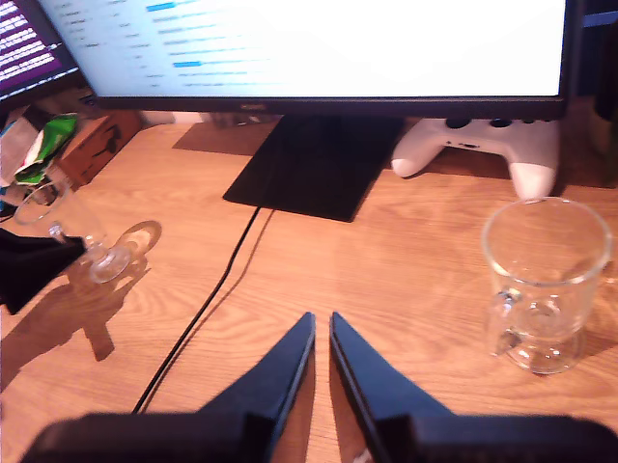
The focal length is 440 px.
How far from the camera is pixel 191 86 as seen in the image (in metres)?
0.47

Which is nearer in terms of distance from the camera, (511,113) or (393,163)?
(511,113)

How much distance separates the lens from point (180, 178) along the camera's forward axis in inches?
24.42

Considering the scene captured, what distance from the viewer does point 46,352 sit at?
1.548ft

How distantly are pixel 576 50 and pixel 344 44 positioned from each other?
0.16m

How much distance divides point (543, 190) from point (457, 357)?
16.5 cm

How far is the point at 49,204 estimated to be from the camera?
0.48 m

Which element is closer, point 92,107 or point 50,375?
point 50,375

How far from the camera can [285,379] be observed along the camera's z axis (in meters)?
0.09

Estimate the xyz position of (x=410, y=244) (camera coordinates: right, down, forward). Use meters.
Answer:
(0.090, 0.012, 0.411)

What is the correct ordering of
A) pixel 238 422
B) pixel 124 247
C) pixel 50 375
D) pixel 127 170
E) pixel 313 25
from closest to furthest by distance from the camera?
pixel 238 422
pixel 313 25
pixel 50 375
pixel 124 247
pixel 127 170

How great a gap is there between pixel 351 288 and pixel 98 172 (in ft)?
1.69

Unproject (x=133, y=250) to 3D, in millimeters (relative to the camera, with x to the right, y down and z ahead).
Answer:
(-224, 23, 544)

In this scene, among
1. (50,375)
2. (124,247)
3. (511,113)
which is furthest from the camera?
(124,247)

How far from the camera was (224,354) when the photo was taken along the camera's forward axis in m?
0.40

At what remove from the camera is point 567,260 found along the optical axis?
0.907ft

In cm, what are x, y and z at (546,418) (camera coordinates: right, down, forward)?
(3.0, 2.4, 5.7)

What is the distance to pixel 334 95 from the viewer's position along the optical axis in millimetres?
383

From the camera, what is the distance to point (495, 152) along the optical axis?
1.340ft

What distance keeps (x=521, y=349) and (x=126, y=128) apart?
2.243 feet

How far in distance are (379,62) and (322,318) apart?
218 millimetres

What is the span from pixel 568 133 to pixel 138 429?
49.0 centimetres

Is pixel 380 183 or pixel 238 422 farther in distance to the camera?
pixel 380 183
